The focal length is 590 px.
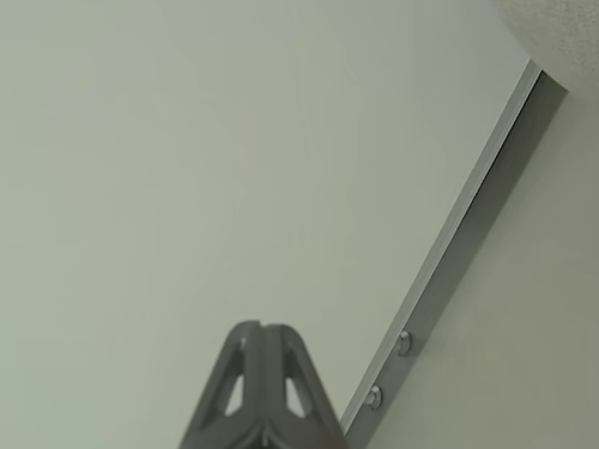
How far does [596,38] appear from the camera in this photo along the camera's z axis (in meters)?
0.29

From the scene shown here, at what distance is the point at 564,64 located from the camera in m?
0.35

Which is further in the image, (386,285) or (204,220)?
(386,285)

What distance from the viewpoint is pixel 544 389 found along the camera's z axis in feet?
2.10

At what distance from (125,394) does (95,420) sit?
61 millimetres

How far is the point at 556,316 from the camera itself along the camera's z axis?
2.153ft

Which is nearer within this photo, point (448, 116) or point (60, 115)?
point (60, 115)

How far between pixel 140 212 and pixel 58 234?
9.7 centimetres

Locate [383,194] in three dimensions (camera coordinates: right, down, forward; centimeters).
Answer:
(10.0, -3.4, 72.2)

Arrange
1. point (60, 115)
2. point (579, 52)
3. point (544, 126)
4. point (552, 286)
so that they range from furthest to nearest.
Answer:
point (544, 126) > point (552, 286) > point (60, 115) > point (579, 52)

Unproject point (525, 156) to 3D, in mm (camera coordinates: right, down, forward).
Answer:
(283, -84, 782)

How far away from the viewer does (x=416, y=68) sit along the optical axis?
66.9 centimetres

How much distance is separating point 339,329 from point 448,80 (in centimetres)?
33.5

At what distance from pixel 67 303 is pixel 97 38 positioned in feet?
1.00

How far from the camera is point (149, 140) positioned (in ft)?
2.07

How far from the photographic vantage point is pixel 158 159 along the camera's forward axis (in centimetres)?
64.2

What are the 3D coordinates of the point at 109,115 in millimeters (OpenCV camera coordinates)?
(-199, -114, 612)

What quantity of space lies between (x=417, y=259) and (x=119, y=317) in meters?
0.39

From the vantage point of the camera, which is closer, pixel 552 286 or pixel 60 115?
pixel 60 115

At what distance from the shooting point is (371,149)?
2.282 ft

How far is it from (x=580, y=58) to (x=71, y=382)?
2.173 ft

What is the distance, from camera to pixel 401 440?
33.18 inches

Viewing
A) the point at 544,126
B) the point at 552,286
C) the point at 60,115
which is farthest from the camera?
the point at 544,126
